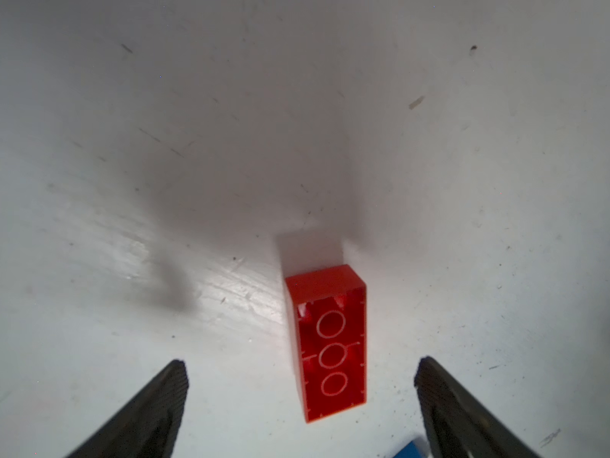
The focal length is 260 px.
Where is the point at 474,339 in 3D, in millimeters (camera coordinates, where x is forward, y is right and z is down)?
(175, 113, 69)

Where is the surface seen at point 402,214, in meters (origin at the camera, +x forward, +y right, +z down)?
(0.129, 0.048, -0.007)

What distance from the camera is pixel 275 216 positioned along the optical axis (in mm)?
111

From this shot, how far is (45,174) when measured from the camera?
84mm

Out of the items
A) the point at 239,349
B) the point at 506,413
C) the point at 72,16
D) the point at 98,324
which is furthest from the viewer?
the point at 506,413

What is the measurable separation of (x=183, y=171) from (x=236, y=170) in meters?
0.020

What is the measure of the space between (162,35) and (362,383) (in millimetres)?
156

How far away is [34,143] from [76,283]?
4.9cm

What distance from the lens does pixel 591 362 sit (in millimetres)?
228

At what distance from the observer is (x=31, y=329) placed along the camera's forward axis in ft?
0.319

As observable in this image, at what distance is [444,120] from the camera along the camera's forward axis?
11.9 centimetres

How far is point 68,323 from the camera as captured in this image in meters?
0.101

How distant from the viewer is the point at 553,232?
16.3cm

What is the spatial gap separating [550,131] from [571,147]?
21 mm

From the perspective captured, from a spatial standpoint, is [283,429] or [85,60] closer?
[85,60]

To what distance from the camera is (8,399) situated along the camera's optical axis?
0.103 metres

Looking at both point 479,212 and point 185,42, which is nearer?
point 185,42
